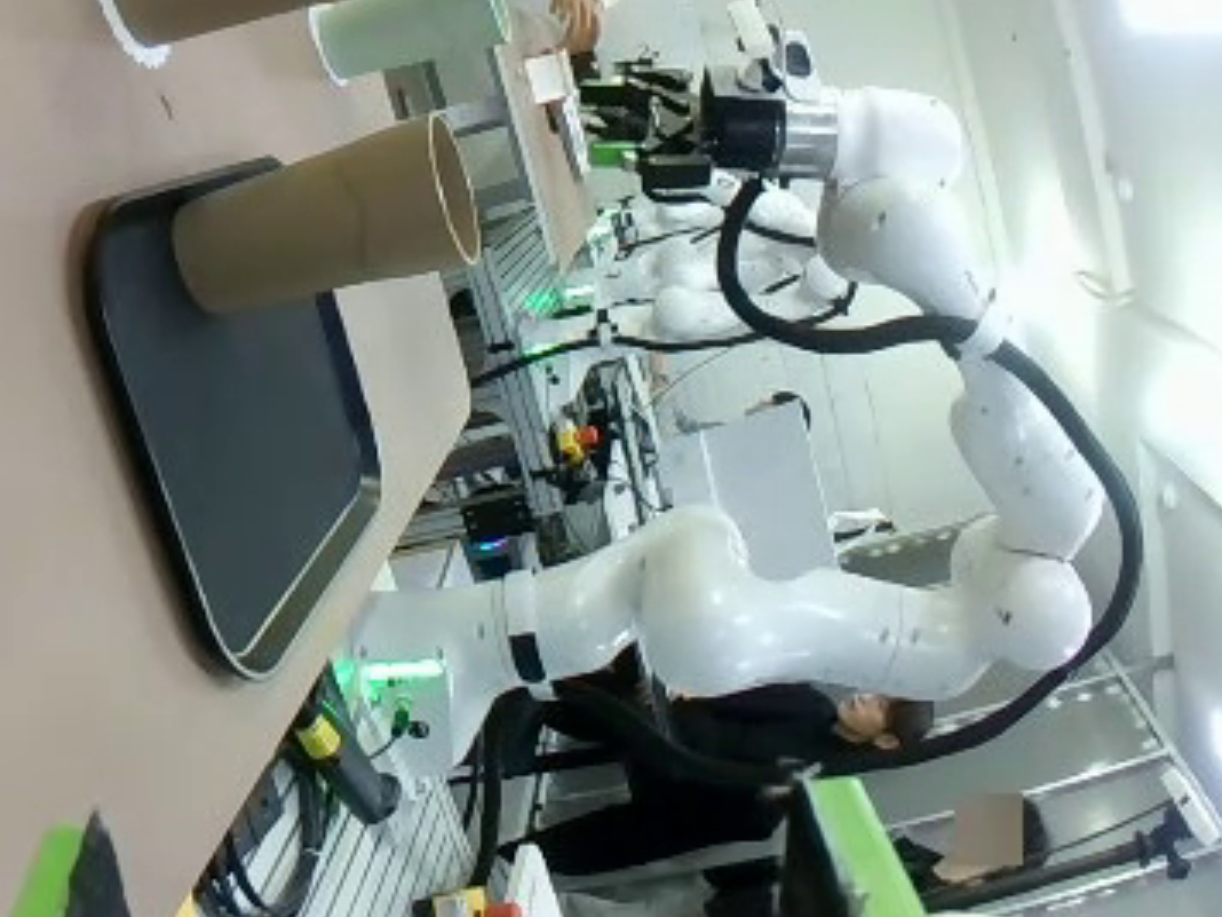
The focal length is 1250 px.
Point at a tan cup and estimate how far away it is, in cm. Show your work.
Location: (379, 207)
Endpoints: (175, 258), (468, 184)
Size in the image = √((468 − 175)² + (258 − 184)²) = 302 px
Real size ≈ 16.9 cm
Depth = focal length × real size / size in the image = 1250 × 16.9 / 302 = 70.0 cm
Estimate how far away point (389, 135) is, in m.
0.648
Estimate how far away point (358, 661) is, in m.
1.159
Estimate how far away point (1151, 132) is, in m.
3.631
